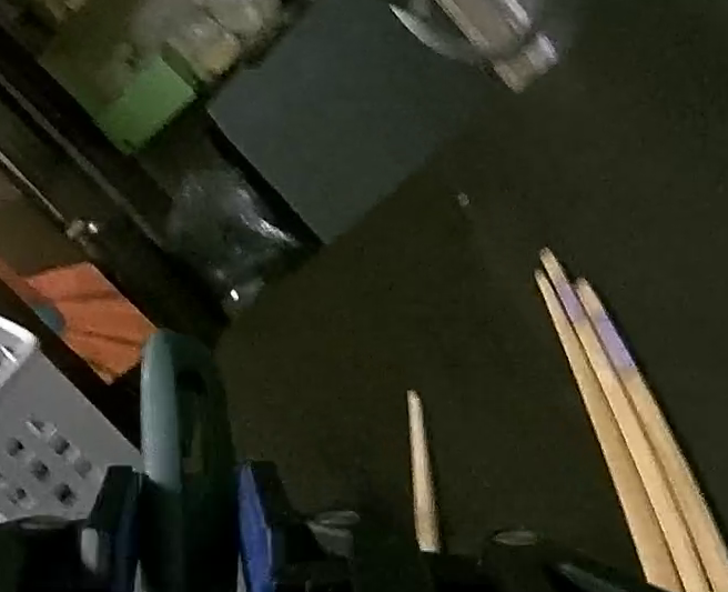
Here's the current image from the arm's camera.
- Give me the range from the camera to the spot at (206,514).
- 125 millimeters
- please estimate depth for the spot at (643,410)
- 237 millimeters
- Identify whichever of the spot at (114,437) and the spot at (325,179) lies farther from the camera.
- the spot at (325,179)
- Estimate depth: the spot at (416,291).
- 452 millimeters
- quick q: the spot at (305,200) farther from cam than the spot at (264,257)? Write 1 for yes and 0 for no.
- 0
